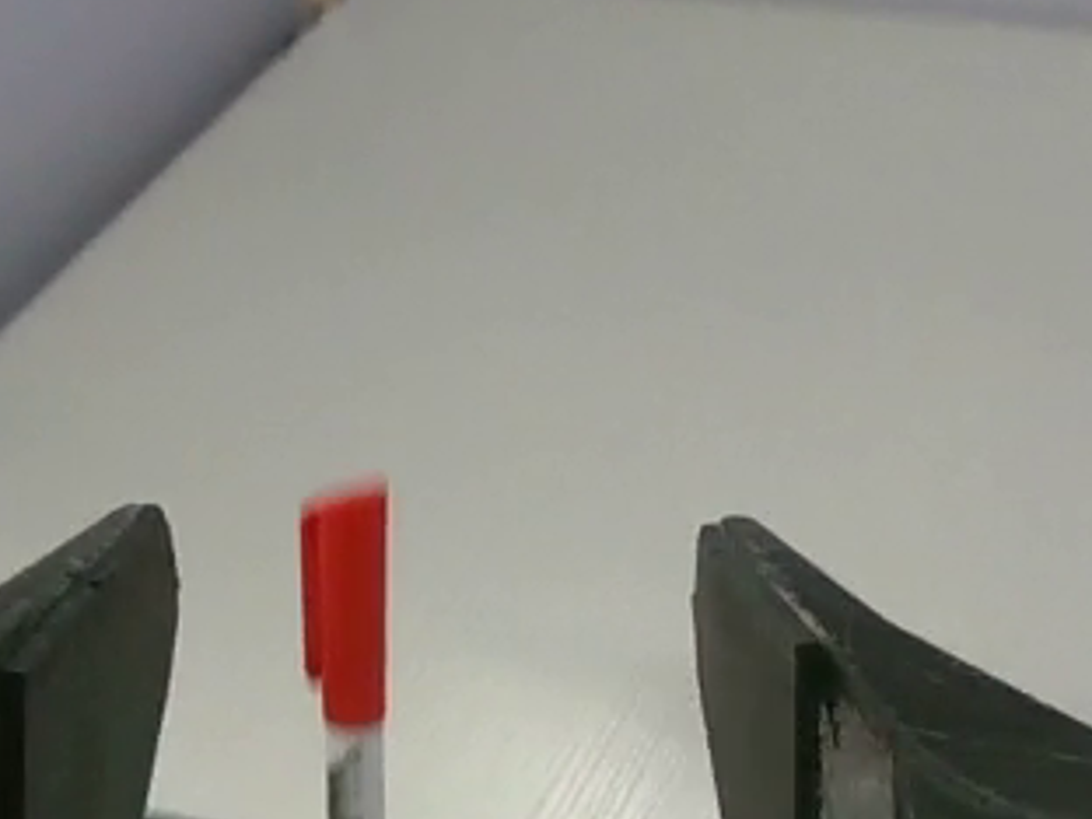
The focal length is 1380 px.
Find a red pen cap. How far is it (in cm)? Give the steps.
Position in the image: (341, 526)
Endpoints: (344, 491), (344, 726)
Apparent size = 726 - 491 = 235 px
True size ≈ 4.0 cm
Depth = focal length · true size / apparent size = 1380 · 4.0 / 235 = 23.5 cm
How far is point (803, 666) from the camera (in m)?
0.100
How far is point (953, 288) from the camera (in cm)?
51.4
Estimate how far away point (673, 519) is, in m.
0.485
